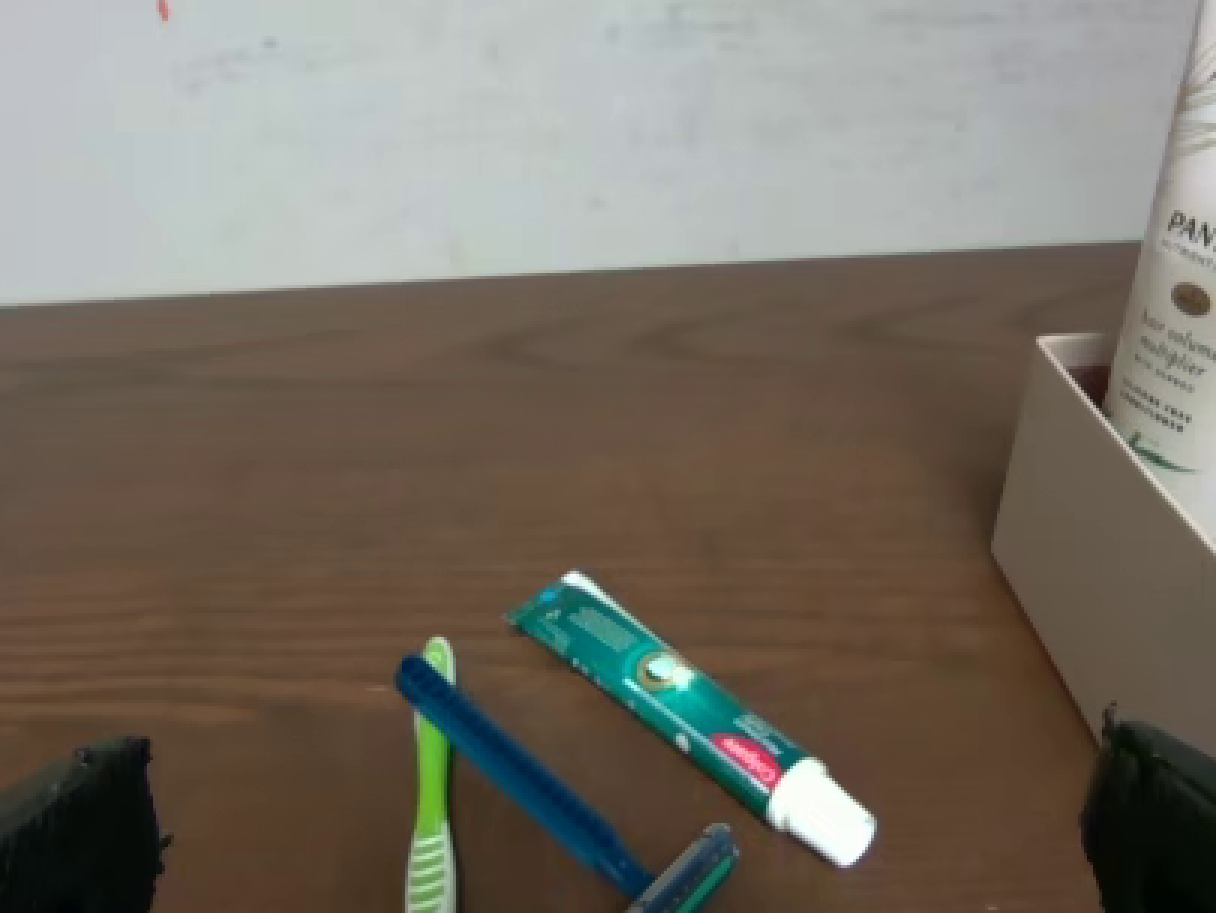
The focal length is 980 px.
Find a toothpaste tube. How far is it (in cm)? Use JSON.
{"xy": [577, 623], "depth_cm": 33.1}
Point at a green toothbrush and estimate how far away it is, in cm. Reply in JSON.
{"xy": [430, 857], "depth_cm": 25.5}
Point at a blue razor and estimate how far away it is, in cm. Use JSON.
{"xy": [665, 896], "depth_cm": 24.7}
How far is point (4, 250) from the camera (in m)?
0.589
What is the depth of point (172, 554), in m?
0.394
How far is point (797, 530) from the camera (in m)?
0.390
